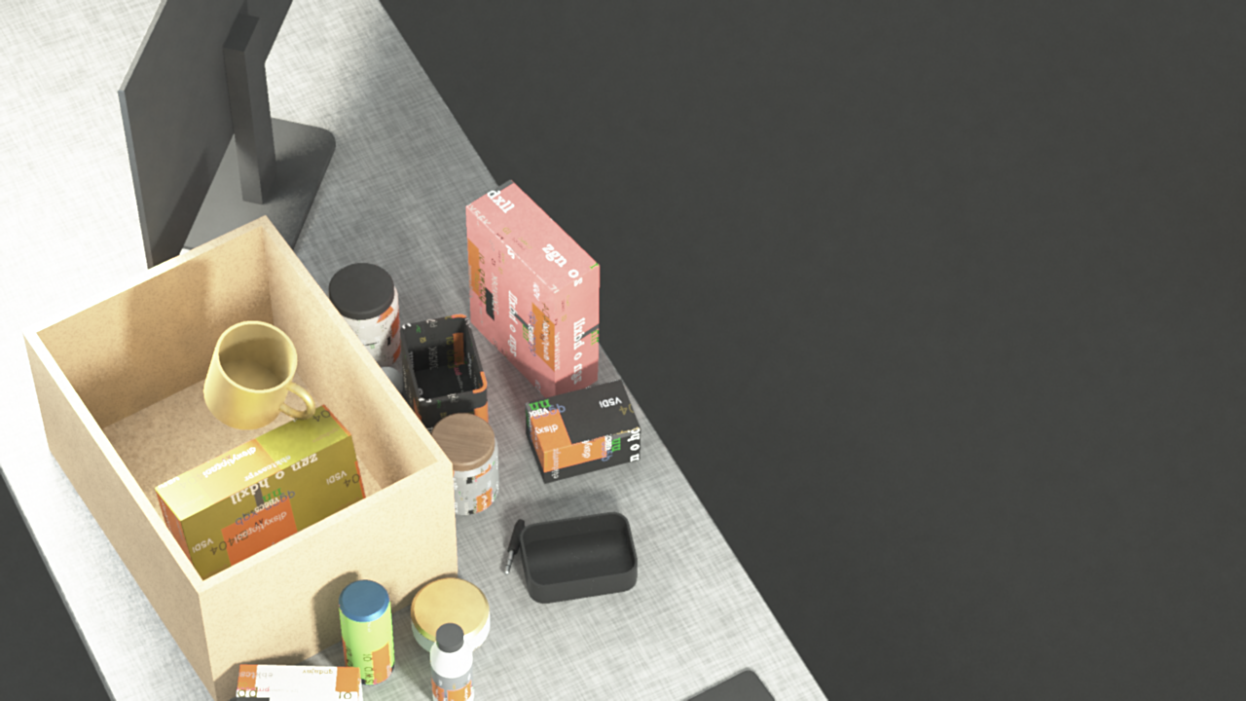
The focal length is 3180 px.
Query: How far does the box at (582, 431) lie from the point of view of this shot (meters)? Tell me briefly.
Result: About 3.55 metres from the camera.
Query: Which is closer to where the photo was taken from, the point at (998, 90) or the jar at (469, 461)? Answer in a sentence.
Result: The closer one is the jar at (469, 461).
Query: How much distance lies between the box at (582, 431) and the point at (288, 233), point to point (meters)? Tell me briefly.
Result: 0.48 metres
Query: From this vantage point, how far off is the plug at (514, 544) (meters)? Answer in a sentence.
Result: I'd estimate 3.51 metres.
Query: Estimate the camera's range to the point at (581, 386). In meters, please. Tell me briefly.
Result: Approximately 3.65 metres.
Query: What distance separates the jar at (469, 461) from the plug at (514, 544) (meters)? Answer in a sentence.
Result: My estimate is 0.11 metres.
Query: how far the point at (581, 386) from the point at (563, 559)
In meters, please. Tell me briefly.
Result: roughly 0.23 metres
